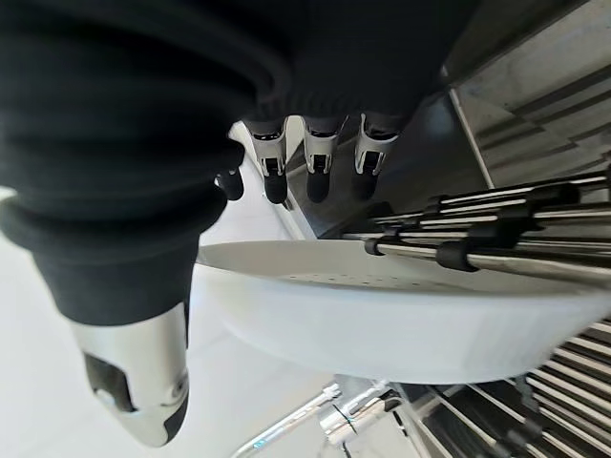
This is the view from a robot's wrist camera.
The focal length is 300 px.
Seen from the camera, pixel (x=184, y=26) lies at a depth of 4.4 cm.
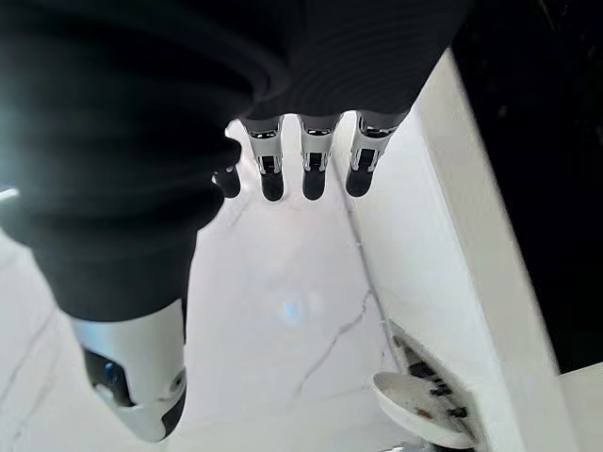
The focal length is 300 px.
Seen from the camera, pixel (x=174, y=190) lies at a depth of 6.3 cm.
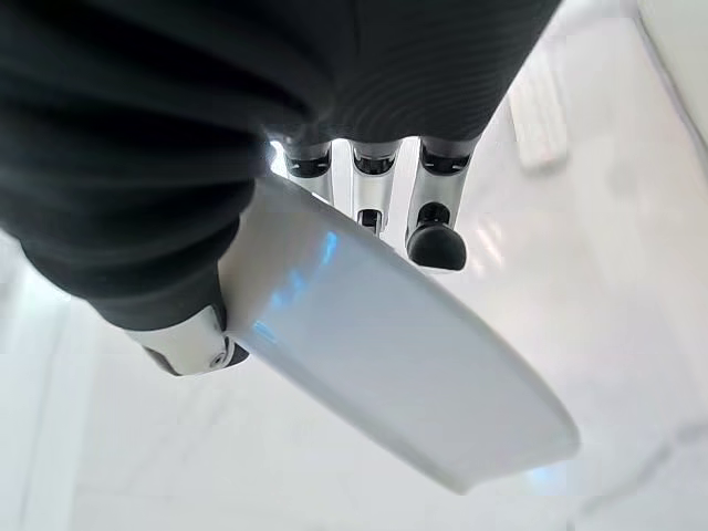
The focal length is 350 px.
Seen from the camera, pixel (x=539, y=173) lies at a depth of 60.6 cm.
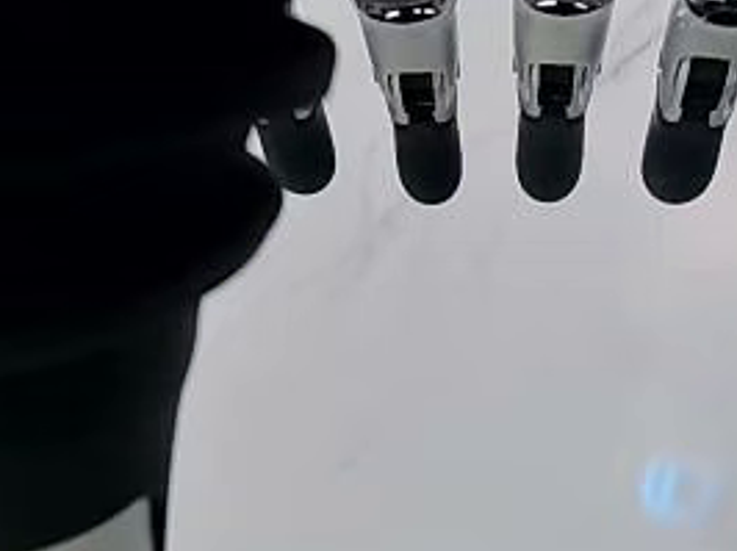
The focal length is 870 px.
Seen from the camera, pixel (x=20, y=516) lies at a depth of 6.6 cm.
